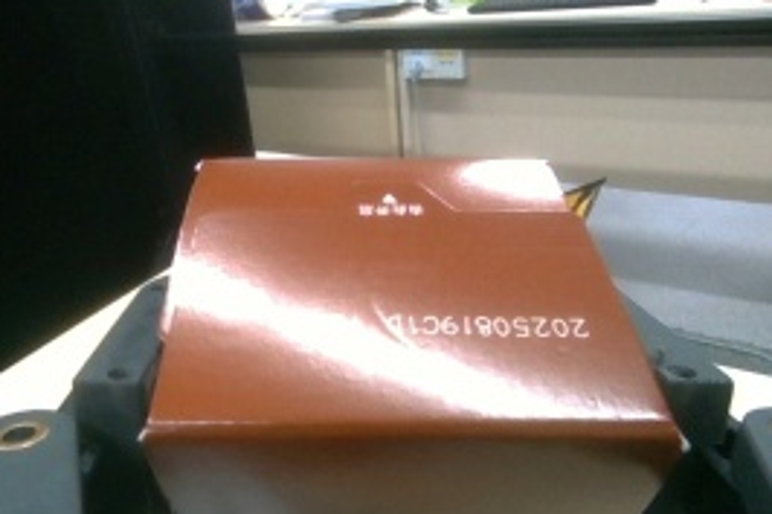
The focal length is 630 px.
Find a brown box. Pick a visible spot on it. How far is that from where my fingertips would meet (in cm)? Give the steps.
Where the fingertips would meet: at (365, 308), depth ≈ 11.2 cm
Brown box: at (413, 437), depth ≈ 6.3 cm
Ahead = object depth - fingertip depth = 6.3 - 11.2 = -4.9 cm
Right of the fingertips ≈ 0.1 cm
Down from the fingertips ≈ 1.0 cm
Straight-line distance = sqrt(ahead^2 + right^2 + down^2) = sqrt((-4.9)^2 + 0.1^2 + 1.0^2) = 5.0 cm
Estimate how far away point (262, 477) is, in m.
0.068
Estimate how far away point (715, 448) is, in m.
0.073
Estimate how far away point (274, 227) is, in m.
0.086
